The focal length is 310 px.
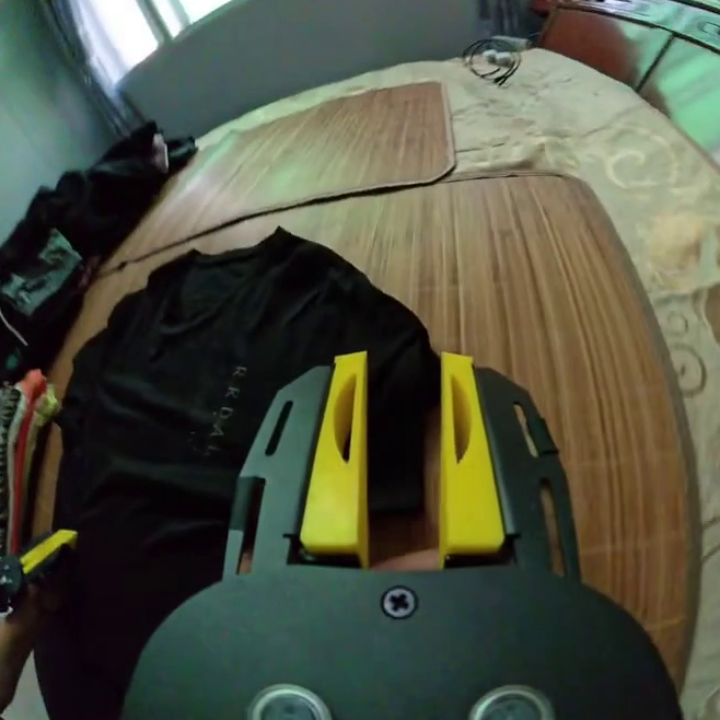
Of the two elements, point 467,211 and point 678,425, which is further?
point 467,211

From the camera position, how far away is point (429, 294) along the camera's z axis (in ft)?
1.21

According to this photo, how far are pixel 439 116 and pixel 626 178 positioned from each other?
520 millimetres

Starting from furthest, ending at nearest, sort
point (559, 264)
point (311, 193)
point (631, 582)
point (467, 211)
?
point (311, 193) → point (467, 211) → point (559, 264) → point (631, 582)

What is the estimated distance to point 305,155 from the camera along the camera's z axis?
705 mm

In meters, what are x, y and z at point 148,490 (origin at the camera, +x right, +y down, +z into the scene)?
(-0.302, 0.175, 0.354)

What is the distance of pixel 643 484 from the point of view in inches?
7.34

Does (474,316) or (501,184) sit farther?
(501,184)

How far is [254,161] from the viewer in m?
0.81

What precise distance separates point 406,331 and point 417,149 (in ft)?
1.60

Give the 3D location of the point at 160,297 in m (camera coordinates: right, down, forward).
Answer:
(-0.412, -0.129, 0.559)

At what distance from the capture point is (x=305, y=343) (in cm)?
37.5

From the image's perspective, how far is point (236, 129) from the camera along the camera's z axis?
3.880 ft

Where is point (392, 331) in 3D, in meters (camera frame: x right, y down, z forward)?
(0.035, -0.032, 0.332)

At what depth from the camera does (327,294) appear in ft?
1.29

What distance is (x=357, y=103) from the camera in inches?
34.17

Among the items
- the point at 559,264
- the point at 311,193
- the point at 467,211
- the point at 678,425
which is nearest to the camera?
the point at 678,425

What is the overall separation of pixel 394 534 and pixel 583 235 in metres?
0.45

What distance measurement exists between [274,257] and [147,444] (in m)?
0.34

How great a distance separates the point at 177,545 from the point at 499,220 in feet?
2.03

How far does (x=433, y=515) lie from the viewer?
0.25 meters
